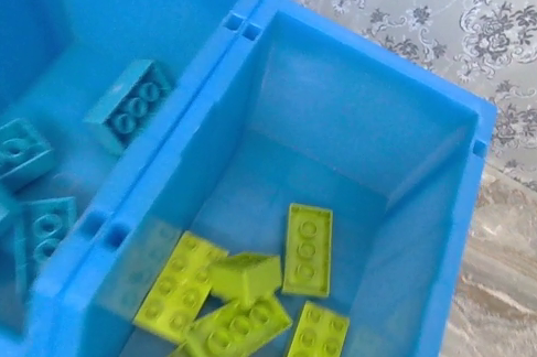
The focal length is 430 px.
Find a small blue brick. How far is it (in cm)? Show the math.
Pixel: (129, 105)
Endpoints: (99, 140), (161, 68)
Span in the image = sqrt((161 - 99)^2 + (140 - 68)^2) = 95 px
Real span: about 6.8 cm
Depth = focal length * real span / span in the image = 430 * 6.8 / 95 = 30.8 cm
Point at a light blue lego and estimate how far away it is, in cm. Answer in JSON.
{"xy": [13, 152], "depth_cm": 27.1}
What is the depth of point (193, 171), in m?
0.230
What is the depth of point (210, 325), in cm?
25.3
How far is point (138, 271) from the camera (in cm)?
21.2
